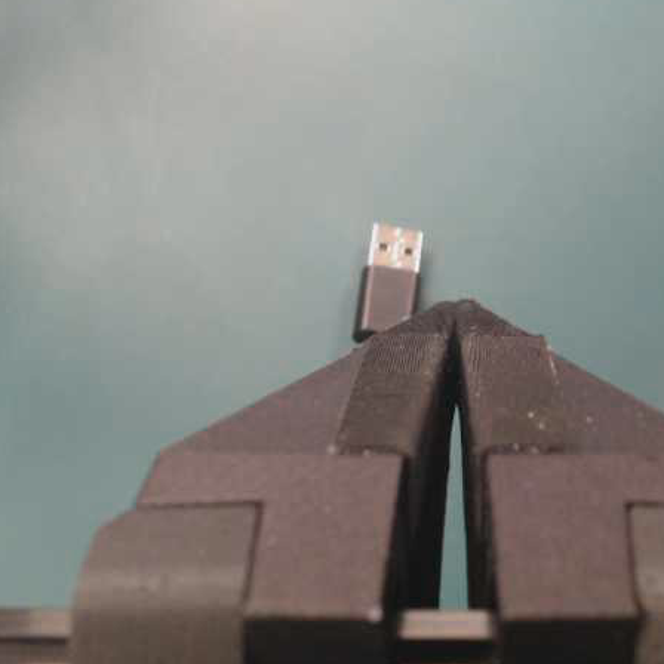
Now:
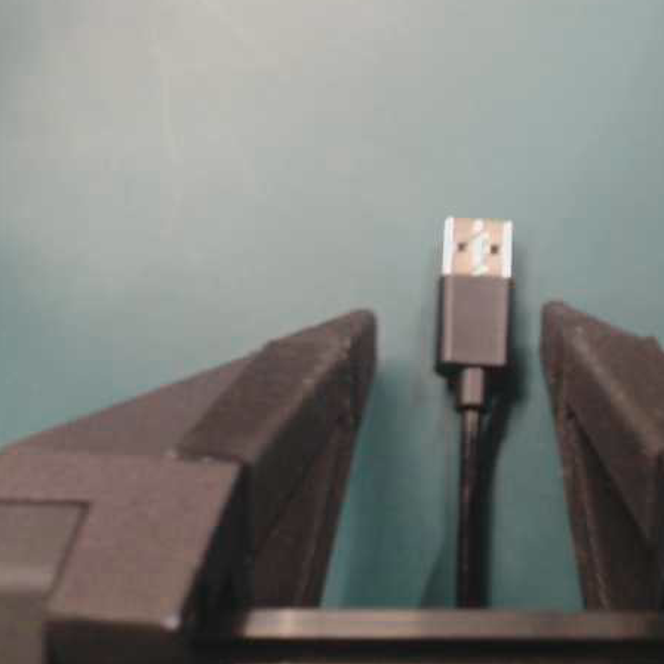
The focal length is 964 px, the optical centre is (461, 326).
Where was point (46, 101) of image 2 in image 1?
[64, 114]
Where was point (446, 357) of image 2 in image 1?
[363, 328]
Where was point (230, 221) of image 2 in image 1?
[204, 222]
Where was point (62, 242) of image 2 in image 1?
[70, 221]
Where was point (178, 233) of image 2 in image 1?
[162, 225]
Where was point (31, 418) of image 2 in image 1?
[37, 347]
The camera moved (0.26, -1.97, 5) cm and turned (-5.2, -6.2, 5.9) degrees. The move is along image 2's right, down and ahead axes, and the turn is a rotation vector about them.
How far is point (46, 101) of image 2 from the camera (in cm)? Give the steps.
Same point in image 1: (64, 114)
Lens distortion: small
With the camera's turn undone = (64, 114) rotated by (5.2, 6.2, -5.9) degrees = (150, 67)
Parallax in x = 150 − 46 = 104 px
Pixels from centre = 150 − 461 = -311 px
Depth = (focal length × move right − pixels from centre × move ahead) / parallax = (964 × 0.26 − (-311) × 5) / 104 = (250.64 − (-1555)) / 104 = 1805.64 / 104 = 17.4 cm
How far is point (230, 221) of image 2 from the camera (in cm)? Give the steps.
Same point in image 1: (204, 222)
Lens distortion: small
With the camera's turn undone = (204, 222) rotated by (5.2, 6.2, -5.9) degrees = (297, 157)
Parallax in x = 297 − 230 = 67 px
Pixels from centre = 297 − 461 = -164 px
Depth = (focal length × move right − pixels from centre × move ahead) / parallax = (964 × 0.26 − (-164) × 5) / 67 = (250.64 − (-820)) / 67 = 1070.64 / 67 = 16.0 cm
